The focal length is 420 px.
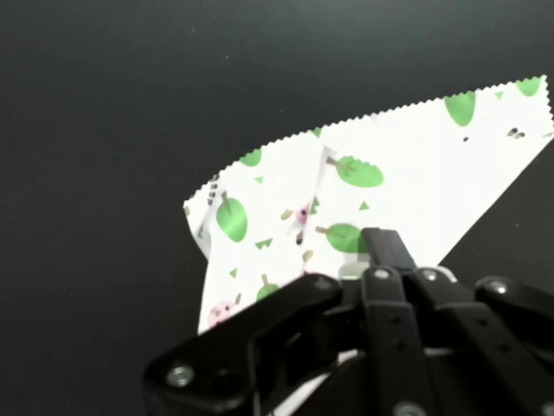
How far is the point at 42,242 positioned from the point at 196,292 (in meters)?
0.07

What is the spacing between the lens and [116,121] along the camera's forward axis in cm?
19.3

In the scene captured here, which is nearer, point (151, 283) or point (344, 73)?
point (344, 73)

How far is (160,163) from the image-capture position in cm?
19.3

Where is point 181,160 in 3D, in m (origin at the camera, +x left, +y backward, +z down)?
(0.042, -0.192, -0.021)

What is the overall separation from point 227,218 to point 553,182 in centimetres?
14.1

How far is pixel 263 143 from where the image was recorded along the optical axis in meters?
0.19

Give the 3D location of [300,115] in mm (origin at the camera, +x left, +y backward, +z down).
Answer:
(-10, -183, -40)

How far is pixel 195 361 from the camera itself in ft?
0.30

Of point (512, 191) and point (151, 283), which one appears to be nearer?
point (512, 191)

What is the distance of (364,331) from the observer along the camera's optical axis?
0.09 metres

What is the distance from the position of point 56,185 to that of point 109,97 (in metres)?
0.05

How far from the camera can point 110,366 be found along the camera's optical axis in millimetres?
212

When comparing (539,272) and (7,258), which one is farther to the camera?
(7,258)

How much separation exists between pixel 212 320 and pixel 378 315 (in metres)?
0.11

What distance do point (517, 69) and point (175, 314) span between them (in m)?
0.18

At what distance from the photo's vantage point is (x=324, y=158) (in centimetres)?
18.0

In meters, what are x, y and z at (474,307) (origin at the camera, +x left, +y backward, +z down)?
(-0.048, -0.100, 0.024)

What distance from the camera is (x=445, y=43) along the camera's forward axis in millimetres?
171

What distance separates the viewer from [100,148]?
0.20 m

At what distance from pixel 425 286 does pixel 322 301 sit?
0.102 feet
